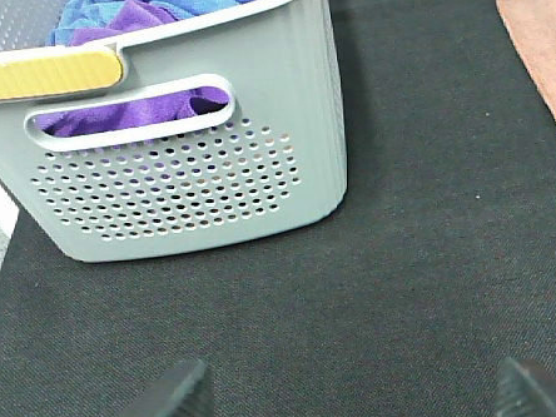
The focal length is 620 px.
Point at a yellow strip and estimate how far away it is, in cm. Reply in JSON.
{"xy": [35, 77], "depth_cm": 33.0}
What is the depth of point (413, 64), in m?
0.592
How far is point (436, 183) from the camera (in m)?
0.490
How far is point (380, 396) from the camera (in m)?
0.380
